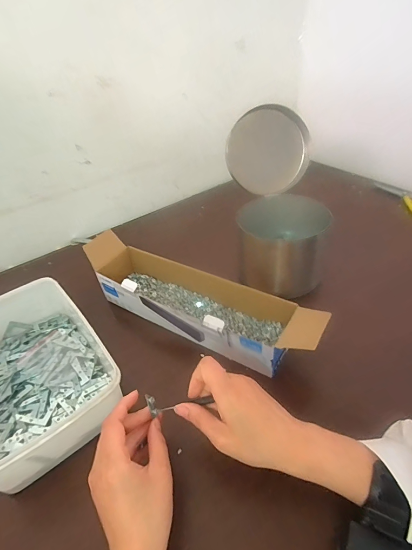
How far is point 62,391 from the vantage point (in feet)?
1.388

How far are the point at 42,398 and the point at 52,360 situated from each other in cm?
5.3

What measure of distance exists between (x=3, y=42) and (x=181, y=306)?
539 mm

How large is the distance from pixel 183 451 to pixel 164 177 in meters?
0.646

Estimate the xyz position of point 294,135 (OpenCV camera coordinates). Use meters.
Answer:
(0.160, -0.251, 0.564)

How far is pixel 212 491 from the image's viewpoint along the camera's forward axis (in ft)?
1.082

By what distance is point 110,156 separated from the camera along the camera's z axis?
72.1cm

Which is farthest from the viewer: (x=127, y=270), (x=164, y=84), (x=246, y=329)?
(x=164, y=84)

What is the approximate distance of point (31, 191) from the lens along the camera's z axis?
67.4 centimetres

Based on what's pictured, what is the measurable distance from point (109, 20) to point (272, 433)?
72.3cm

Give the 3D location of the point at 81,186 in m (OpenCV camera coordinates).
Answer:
(-0.285, -0.202, 0.719)

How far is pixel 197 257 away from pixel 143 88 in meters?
0.417

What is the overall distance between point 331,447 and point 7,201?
2.367 feet

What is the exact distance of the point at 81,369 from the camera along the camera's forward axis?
44.2cm

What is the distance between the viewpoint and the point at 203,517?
314mm

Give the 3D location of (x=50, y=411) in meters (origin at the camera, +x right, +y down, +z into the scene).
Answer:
(-0.199, 0.175, 0.402)

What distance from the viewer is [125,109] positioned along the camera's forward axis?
68.2 centimetres

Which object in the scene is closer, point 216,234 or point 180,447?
point 180,447

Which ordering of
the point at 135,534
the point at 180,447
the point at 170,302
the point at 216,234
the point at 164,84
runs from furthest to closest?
the point at 216,234, the point at 164,84, the point at 170,302, the point at 180,447, the point at 135,534

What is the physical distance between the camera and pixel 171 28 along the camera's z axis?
0.649 metres

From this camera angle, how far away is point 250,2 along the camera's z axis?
721 mm

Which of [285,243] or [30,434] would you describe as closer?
[30,434]

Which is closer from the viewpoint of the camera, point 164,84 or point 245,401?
point 245,401
